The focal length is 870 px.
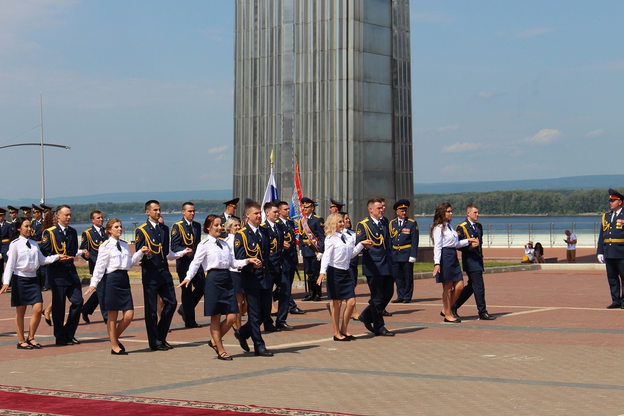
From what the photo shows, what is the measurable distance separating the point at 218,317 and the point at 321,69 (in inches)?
686

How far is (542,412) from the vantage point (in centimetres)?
692

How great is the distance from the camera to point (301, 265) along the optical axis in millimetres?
25938

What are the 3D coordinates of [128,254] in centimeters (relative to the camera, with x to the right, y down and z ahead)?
(-228, 57, 1080)

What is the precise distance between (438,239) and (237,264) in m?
4.17

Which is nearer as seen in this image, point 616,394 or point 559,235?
point 616,394

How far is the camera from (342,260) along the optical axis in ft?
37.4

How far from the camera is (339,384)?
8305mm

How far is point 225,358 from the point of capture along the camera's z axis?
999 centimetres

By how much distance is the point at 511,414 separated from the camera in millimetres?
6871

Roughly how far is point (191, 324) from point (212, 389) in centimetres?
533

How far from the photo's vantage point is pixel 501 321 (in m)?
13.2

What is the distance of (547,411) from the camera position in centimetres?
697

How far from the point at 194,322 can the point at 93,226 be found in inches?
93.0

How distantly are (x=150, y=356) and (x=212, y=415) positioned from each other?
146 inches

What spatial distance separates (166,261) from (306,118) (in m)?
15.7

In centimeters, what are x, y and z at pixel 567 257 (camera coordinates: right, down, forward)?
(942, 183, 3209)

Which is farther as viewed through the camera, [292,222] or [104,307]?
[292,222]

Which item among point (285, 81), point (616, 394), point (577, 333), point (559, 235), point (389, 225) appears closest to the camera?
point (616, 394)

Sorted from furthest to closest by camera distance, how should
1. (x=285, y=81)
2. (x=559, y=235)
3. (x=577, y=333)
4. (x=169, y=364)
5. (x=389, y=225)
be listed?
1. (x=559, y=235)
2. (x=285, y=81)
3. (x=389, y=225)
4. (x=577, y=333)
5. (x=169, y=364)

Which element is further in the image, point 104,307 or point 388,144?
point 388,144

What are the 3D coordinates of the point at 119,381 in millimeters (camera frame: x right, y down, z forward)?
(-1920, 1733, 8695)

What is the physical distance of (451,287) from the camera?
1337 centimetres
